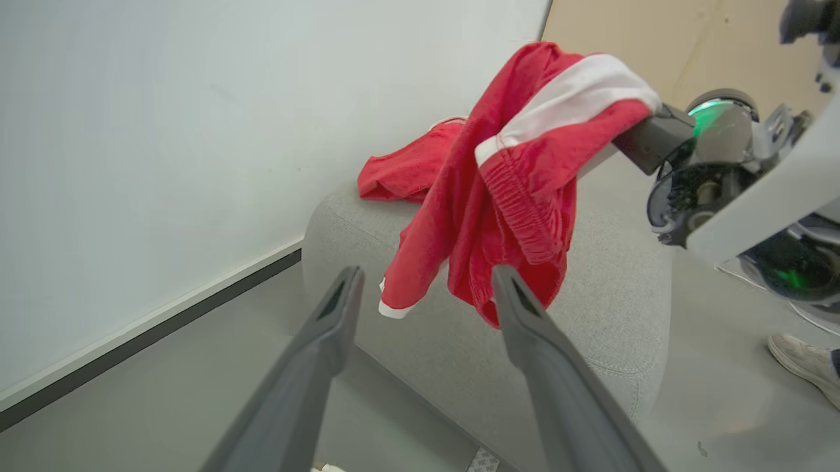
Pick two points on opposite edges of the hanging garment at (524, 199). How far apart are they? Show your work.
True span: about 7.9 cm
Edges: (447, 157), (573, 227)
Apparent span = sqrt((573 - 447)^2 + (227 - 157)^2) = 144 px
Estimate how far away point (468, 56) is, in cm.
109.4
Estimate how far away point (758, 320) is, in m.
0.904
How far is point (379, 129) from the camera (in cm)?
89.6
